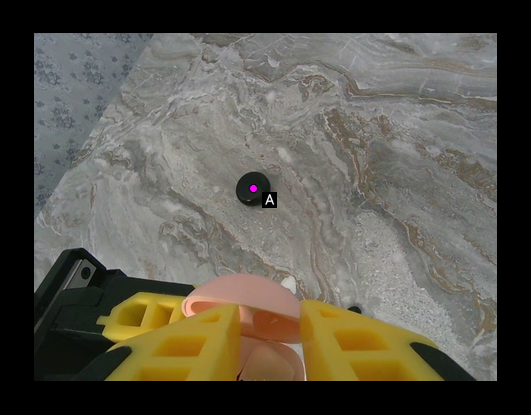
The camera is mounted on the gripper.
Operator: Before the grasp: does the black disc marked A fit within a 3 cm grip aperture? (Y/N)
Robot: N
